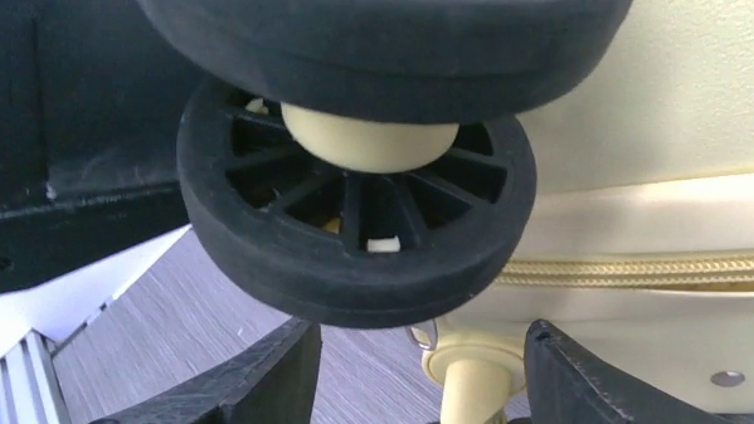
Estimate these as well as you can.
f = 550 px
Question: Someone says the zipper seen at [694, 272] is farther from the camera than the twin caster wheel seen at [360, 201]. Are they right?
Answer: Yes.

Question: If the zipper seen at [694, 272] tows the twin caster wheel seen at [360, 201] behind it, which way is the pair heading in the image, right or left?
Answer: Right.

Question: Flicking between left and right images of a stereo camera here, which would appear to jump more: the zipper seen at [694, 272] or the twin caster wheel seen at [360, 201]?
Answer: The twin caster wheel.

Question: If the twin caster wheel seen at [360, 201] is tapped gently on its right side as the camera sees it, so it shifts a bit, are the zipper seen at [694, 272] and the twin caster wheel seen at [360, 201] further apart or closer together afterwards?
Answer: Further apart.

